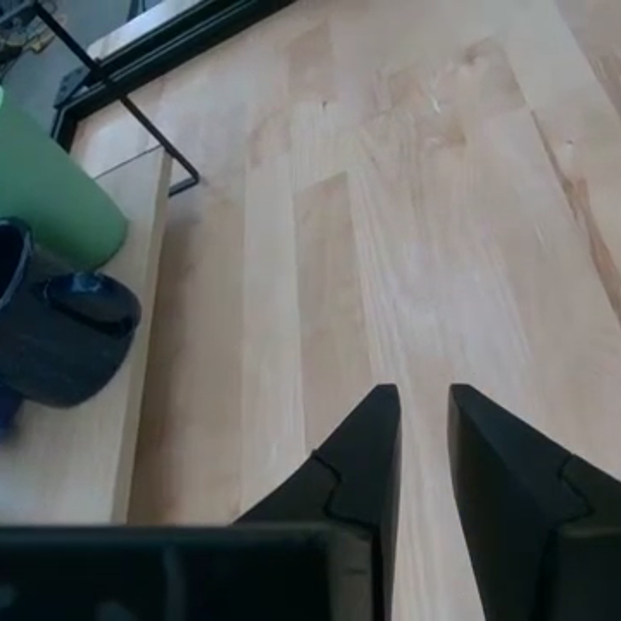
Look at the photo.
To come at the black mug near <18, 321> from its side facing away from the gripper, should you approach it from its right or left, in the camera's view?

left

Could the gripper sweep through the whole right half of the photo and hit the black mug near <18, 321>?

no

